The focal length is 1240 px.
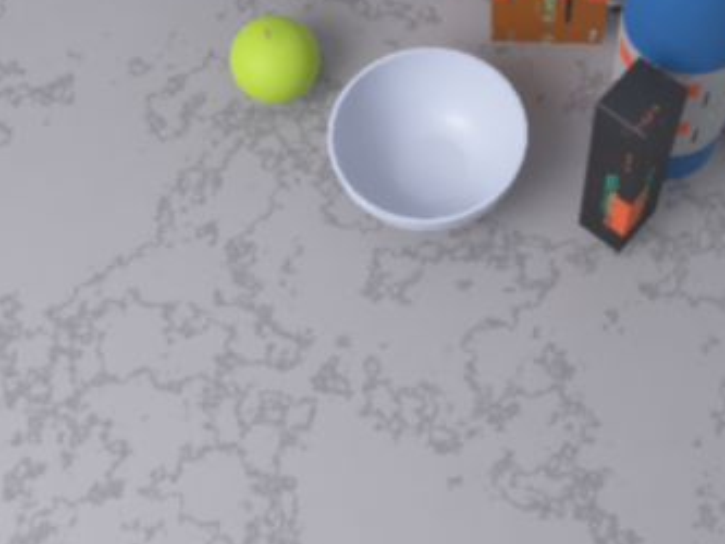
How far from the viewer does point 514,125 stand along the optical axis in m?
0.90

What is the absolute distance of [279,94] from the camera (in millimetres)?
941

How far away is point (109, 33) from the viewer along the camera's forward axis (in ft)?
3.34

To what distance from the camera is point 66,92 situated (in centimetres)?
100.1

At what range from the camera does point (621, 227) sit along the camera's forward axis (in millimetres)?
863

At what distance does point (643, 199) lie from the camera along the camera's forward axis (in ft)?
2.78

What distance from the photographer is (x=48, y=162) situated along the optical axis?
0.98 m

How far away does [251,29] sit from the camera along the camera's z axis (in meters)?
0.94

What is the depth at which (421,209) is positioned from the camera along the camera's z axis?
0.93 metres
